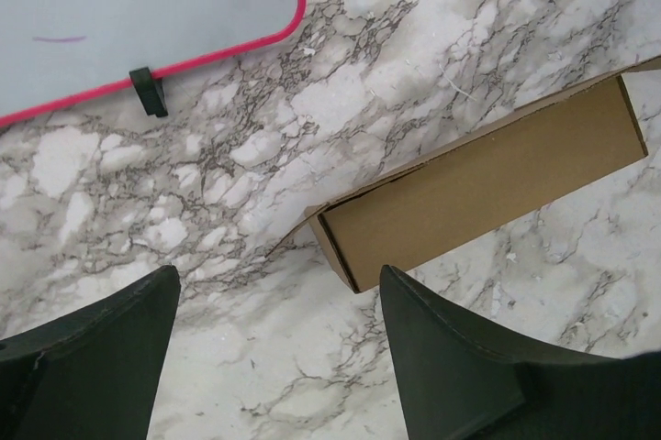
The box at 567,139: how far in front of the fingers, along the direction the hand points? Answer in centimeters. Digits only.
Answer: 8.9
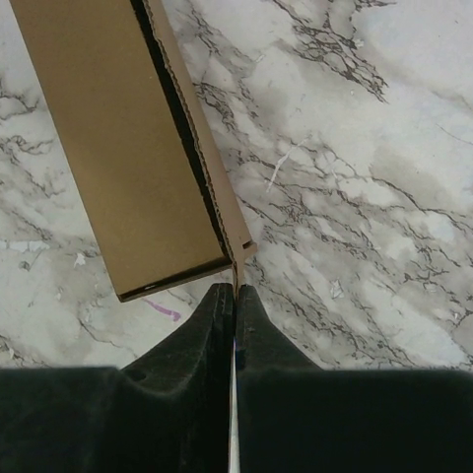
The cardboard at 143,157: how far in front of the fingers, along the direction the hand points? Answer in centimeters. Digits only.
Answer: 5.0
